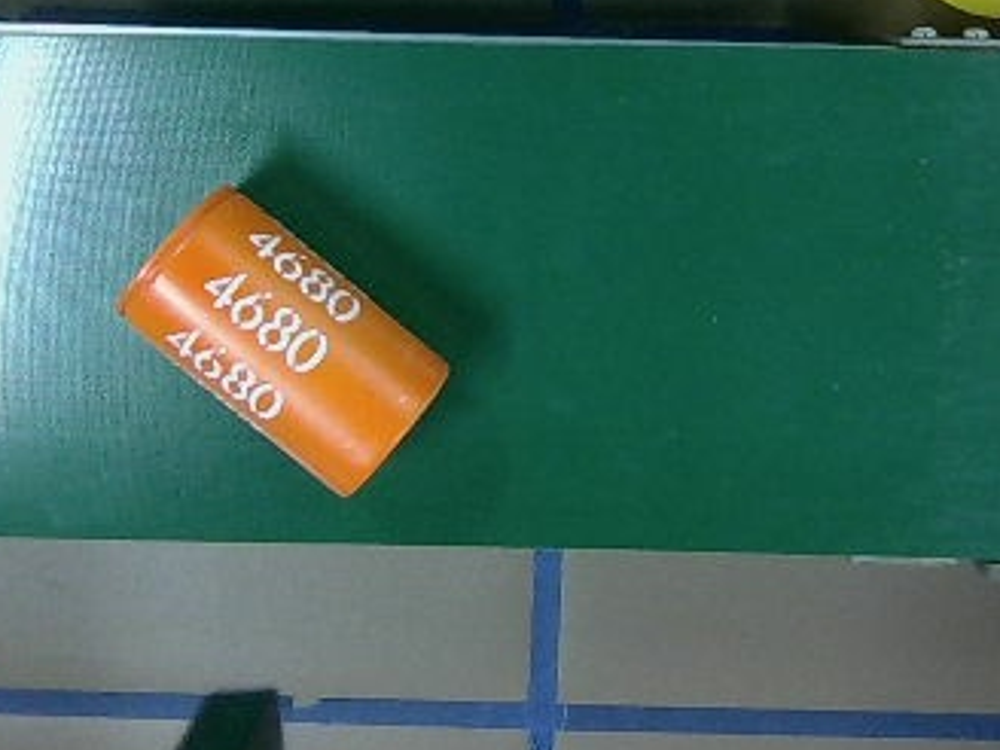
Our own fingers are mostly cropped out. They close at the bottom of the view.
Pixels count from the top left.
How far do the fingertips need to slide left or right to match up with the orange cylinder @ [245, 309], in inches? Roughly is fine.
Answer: 4 in to the left
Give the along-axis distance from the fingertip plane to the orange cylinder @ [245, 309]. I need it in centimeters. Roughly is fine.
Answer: 23 cm
